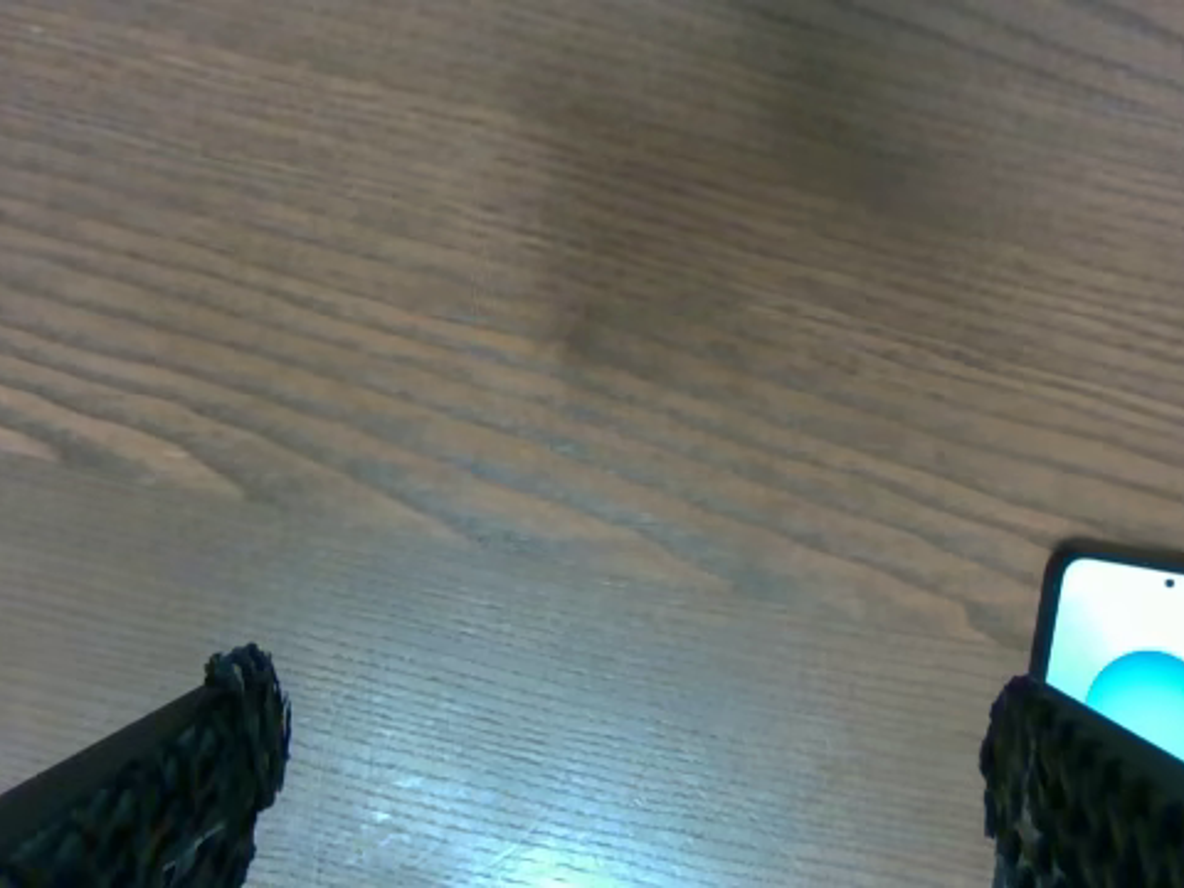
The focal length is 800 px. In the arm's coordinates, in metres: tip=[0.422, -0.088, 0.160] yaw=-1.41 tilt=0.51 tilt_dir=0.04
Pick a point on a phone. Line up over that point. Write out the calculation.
Phone: at (1158, 617)
Going straight down, the gripper lands at: (596, 575)
Gap right in the picture ≈ 0.185 m
Gap up in the picture ≈ -0.012 m
Picture right, in the arm's axes = (cos(yaw), sin(yaw)) = (cos(-1.41), sin(-1.41)) = (0.160, -0.987)
Picture up, in the arm's axes = (-sin(yaw), cos(yaw)) = (0.987, 0.160)
Move = gap right × picture right + gap up × picture up = 0.185 × (0.160, -0.987) + (-0.012) × (0.987, 0.160) = (0.018, -0.185) m
Target = tip + move = (0.422, -0.088) + (0.018, -0.185) = (0.440, -0.273) m
Length of the move = √(0.018² + (-0.185)²) = 0.186 m
Already lined up (within 0.02 m)? 0.186 ≥ 0.02, so no
